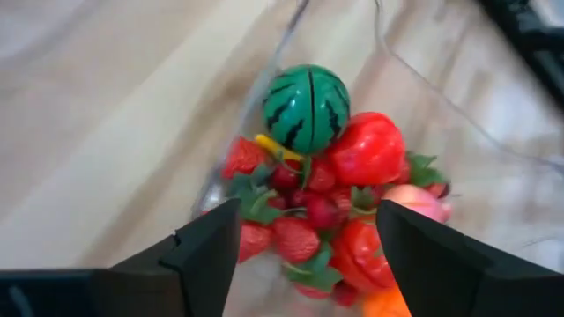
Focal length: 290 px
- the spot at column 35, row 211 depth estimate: 15.8cm
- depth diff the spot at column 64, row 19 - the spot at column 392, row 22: -13.5cm
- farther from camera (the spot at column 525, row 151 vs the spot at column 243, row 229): The spot at column 525, row 151
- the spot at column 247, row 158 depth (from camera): 18.0cm
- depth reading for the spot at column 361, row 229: 19.6cm
